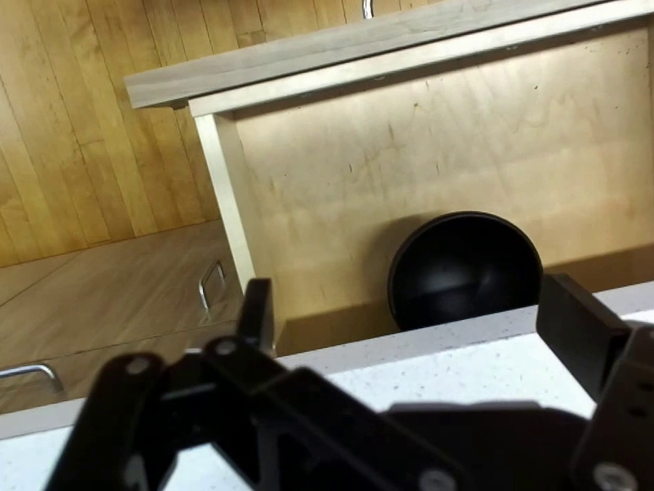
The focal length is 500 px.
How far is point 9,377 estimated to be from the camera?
477 millimetres

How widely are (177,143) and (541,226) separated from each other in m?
0.873

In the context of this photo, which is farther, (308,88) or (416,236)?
(416,236)

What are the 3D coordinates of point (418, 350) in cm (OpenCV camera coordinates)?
(5.7, 6.6, 31.5)

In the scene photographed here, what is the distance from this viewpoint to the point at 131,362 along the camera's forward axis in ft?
0.347

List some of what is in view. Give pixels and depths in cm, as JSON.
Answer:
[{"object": "black bowl", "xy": [465, 265], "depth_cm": 41.3}, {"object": "pulled-out wooden drawer", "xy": [417, 164], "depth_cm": 42.5}]

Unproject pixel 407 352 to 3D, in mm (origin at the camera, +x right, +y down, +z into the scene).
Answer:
(50, 67, 317)

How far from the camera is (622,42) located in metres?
0.401

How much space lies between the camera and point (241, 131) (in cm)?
41.8

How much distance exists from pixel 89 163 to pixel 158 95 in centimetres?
92.3

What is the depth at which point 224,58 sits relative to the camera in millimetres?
299

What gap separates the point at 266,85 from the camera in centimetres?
31.7

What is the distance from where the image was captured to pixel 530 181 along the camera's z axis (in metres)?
0.430

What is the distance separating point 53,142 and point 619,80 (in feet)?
3.615

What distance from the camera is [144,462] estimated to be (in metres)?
0.085

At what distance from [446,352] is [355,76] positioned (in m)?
0.180

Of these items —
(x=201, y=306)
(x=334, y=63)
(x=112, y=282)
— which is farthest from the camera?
(x=112, y=282)

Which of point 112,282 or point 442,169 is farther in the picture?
point 112,282
